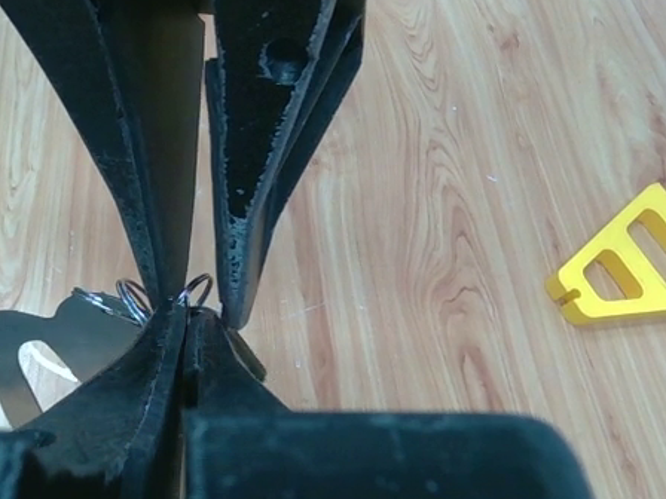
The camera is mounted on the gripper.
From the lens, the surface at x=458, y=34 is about 54.9 centimetres away.
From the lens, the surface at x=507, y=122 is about 51.6 centimetres away.
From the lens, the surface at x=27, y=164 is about 38.2 centimetres away.
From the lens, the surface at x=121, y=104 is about 11.2 centimetres away.
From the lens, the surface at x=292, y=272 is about 40.3 centimetres away.
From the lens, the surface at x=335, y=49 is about 13.4 centimetres away.
